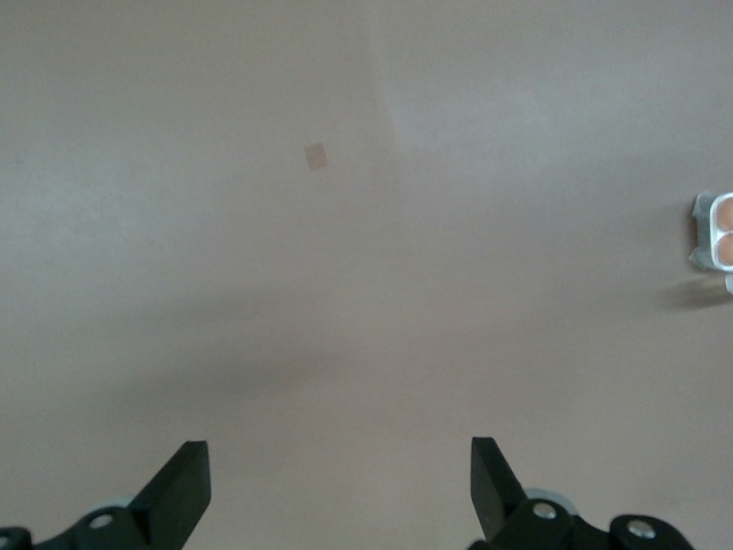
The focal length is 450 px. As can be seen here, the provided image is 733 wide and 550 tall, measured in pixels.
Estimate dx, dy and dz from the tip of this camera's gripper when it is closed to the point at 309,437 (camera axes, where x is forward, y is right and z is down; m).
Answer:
(0.452, -0.073, 0.156)

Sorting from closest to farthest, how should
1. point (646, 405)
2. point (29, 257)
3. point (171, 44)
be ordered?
point (171, 44), point (29, 257), point (646, 405)

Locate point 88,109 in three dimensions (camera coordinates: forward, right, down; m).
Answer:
(0.540, -0.346, -0.210)

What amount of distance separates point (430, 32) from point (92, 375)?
623mm

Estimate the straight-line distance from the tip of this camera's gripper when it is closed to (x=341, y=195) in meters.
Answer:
0.434

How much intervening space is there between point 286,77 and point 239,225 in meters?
0.191

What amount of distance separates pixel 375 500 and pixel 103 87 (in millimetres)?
650

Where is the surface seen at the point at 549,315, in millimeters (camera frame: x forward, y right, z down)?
(593, 240, 48)

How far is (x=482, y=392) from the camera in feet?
1.999

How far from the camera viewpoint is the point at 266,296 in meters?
0.582

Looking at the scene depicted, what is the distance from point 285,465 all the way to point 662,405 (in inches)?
21.11

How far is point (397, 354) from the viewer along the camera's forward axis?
598 millimetres

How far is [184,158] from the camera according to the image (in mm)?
552

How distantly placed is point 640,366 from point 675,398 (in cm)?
7.2

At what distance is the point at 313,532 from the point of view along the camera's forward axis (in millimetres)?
641

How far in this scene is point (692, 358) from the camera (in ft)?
1.992

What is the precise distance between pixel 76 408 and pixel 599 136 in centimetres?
78.1

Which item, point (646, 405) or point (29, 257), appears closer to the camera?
point (29, 257)

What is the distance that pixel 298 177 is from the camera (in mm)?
558

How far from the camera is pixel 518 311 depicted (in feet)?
1.941

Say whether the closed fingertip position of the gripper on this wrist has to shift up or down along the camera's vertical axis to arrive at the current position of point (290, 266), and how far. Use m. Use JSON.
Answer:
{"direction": "up", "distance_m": 0.080}

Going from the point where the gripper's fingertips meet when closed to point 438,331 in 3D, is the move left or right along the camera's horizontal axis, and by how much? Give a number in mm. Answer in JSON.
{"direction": "right", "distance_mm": 101}

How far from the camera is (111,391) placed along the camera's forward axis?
60.0 centimetres

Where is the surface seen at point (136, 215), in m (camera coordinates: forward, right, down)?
(0.563, -0.297, -0.082)

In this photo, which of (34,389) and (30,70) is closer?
(30,70)

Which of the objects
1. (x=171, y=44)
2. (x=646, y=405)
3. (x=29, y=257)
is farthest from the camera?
(x=646, y=405)
